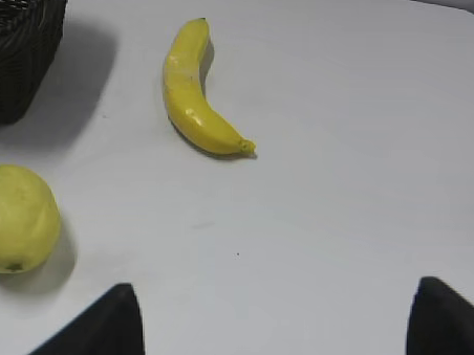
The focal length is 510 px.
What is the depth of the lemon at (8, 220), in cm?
36.5
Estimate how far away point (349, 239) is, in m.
0.43
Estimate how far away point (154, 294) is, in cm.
37.8
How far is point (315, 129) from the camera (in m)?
0.50
